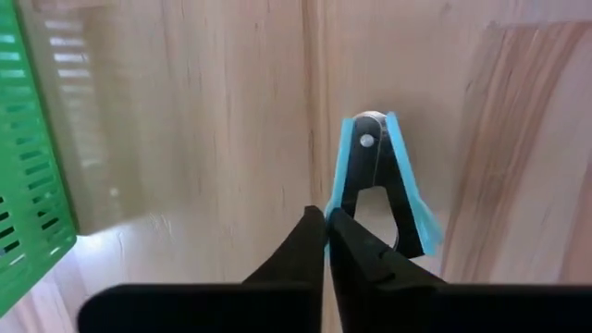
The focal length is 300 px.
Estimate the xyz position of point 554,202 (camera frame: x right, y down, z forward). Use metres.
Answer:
(0.115, 0.015, 0.133)

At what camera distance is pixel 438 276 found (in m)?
0.149

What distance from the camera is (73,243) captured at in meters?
0.180

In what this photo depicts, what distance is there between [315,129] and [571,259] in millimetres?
132

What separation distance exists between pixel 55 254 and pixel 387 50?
20.6 centimetres

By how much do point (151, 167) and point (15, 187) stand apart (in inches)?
2.41

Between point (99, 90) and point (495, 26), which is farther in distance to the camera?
point (99, 90)

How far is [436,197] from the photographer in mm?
142

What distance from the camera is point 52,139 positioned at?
165mm

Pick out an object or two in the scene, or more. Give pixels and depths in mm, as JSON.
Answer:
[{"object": "staple remover", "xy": [384, 182], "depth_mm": 128}]

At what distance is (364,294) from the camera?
6.4 cm

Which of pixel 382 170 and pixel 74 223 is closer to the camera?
pixel 382 170

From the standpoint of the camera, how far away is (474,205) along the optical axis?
0.140 metres

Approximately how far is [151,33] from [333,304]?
0.573 ft

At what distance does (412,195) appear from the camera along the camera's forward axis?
127mm

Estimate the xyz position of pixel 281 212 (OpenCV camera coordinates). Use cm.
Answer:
(-0.9, 2.2, 15.7)

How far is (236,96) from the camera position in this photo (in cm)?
14.5
